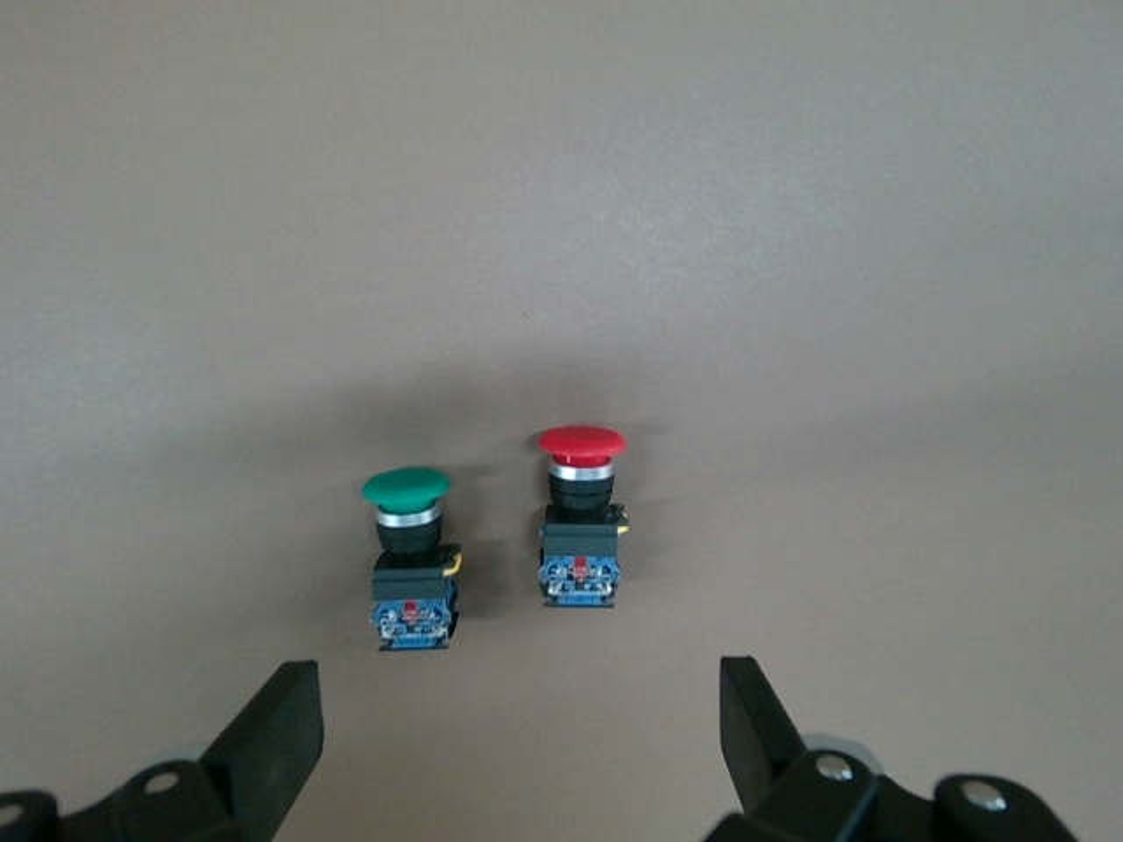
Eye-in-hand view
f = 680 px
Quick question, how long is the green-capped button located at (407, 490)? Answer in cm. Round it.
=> ~4 centimeters
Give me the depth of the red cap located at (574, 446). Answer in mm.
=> ~297 millimeters
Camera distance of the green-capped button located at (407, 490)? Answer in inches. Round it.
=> ~12 inches
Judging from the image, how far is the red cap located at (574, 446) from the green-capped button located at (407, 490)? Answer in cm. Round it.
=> ~8 centimeters
